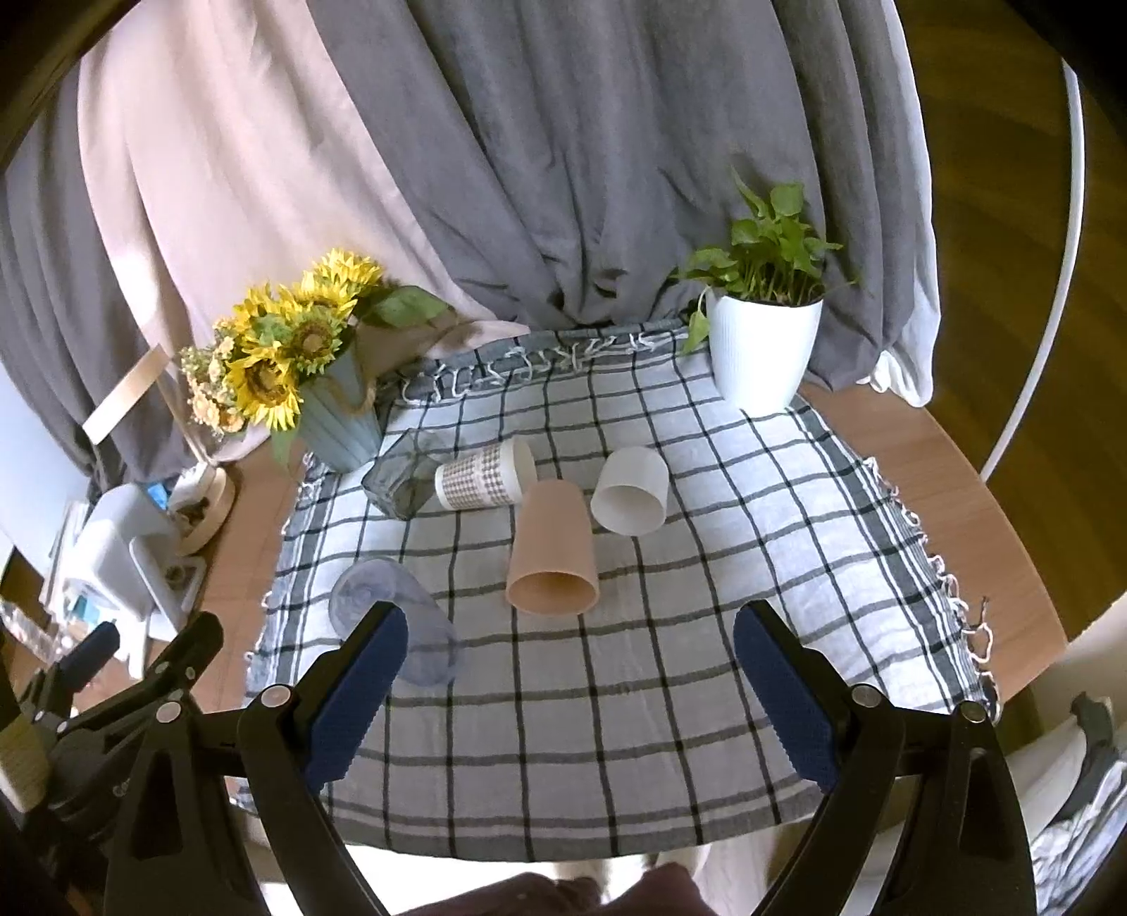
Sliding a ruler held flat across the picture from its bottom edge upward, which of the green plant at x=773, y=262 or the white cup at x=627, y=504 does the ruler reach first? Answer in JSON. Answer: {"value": "the white cup"}
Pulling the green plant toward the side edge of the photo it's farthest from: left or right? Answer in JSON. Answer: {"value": "left"}
